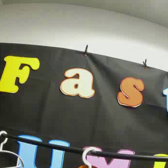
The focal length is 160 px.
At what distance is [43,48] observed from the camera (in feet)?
3.967

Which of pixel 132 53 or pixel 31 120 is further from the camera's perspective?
pixel 132 53

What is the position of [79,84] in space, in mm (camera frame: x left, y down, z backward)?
(32, -1, -1049)

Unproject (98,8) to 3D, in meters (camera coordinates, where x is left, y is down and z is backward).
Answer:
(-0.252, -1.431, -2.271)

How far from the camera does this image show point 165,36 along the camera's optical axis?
191.9 cm

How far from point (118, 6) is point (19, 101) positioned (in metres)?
2.098

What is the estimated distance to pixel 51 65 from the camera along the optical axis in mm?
1117

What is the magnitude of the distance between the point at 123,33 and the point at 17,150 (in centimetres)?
208.5

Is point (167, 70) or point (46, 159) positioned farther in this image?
point (167, 70)

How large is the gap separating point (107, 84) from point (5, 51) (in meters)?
0.889

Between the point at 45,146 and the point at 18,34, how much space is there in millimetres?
2123

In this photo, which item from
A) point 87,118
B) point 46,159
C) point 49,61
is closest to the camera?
point 46,159

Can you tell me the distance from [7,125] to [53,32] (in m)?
1.671

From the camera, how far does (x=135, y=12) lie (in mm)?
2052

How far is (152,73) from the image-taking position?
114.1cm

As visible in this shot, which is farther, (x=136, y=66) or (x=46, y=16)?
(x=46, y=16)

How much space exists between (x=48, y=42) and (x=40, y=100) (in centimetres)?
129.6

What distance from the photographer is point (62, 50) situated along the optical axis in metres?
1.216

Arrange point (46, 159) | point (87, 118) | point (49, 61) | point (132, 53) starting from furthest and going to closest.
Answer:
point (132, 53) → point (49, 61) → point (87, 118) → point (46, 159)

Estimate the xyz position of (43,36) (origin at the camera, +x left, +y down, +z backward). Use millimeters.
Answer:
(551, -781, -2031)

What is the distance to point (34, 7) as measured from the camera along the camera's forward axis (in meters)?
2.319

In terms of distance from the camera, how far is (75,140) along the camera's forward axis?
859 mm

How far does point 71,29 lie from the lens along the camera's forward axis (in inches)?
82.26
